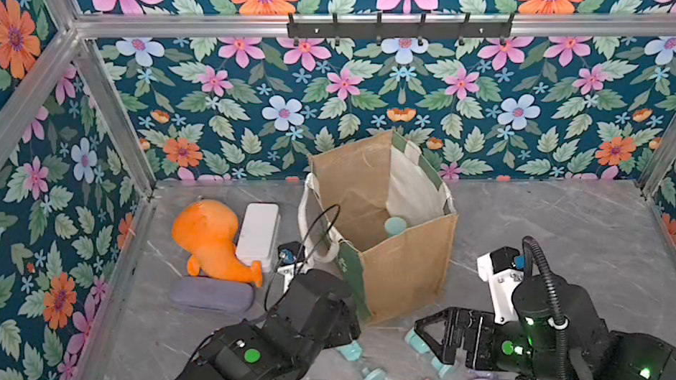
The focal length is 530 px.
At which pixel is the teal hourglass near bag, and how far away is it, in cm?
(373, 378), 89.4 cm
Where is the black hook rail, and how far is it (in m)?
(467, 30), 0.934 m
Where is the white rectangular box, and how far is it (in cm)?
(261, 223), 108.6 cm
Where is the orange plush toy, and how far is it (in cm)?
(206, 230), 105.2 cm
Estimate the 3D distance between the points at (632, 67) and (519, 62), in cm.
22.6
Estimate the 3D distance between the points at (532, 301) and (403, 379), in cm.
47.0
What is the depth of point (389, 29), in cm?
93.9
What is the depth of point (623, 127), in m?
1.156
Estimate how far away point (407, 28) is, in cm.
94.3
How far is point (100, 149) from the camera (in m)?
1.094
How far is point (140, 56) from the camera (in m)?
1.013
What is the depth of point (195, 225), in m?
1.048
